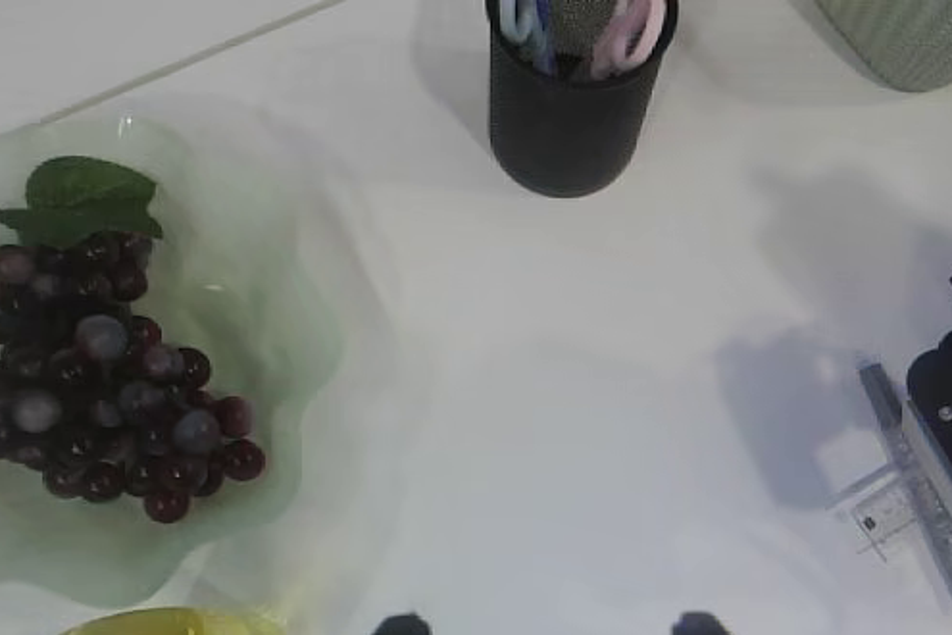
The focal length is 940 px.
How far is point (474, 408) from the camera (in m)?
0.47
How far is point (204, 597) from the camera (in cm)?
44.6
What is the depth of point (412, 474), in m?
0.46
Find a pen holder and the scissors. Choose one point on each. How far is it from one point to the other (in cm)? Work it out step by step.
Pen holder: pixel (564, 133), depth ~ 43.9 cm
Scissors: pixel (624, 47), depth ~ 40.6 cm
Difference across the image ~ 3.6 cm
Depth difference = 43.9 - 40.6 = 3.3 cm
Distance = sqrt(difference across the image**2 + depth difference**2) = sqrt(3.6**2 + 3.3**2) = 4.9 cm
